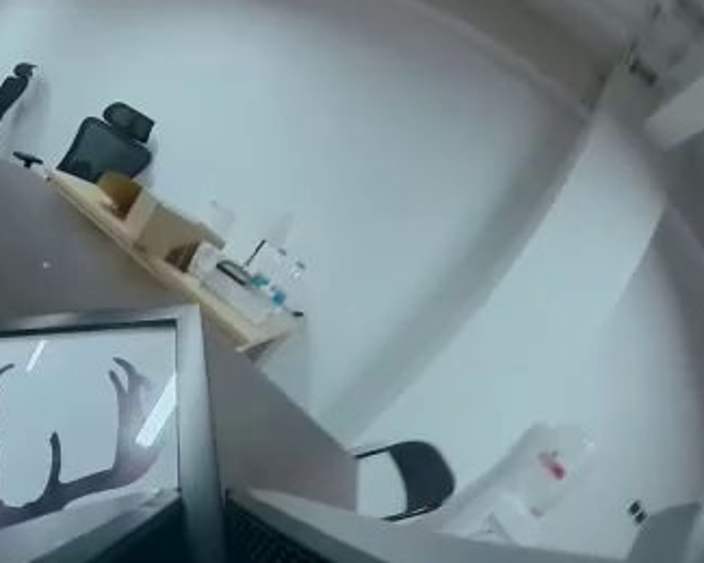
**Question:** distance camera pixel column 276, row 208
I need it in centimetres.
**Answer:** It's about 166.5 centimetres away.

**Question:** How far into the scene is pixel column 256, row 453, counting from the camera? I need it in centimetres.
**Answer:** Roughly 35.0 centimetres.

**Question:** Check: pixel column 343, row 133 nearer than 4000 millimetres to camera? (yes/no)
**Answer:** yes

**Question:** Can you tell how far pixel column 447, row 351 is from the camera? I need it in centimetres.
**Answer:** Pixel column 447, row 351 sits about 143.7 centimetres away.

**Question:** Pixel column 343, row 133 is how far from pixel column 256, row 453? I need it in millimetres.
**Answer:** I get 1628 millimetres.

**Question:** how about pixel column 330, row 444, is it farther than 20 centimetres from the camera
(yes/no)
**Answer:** yes

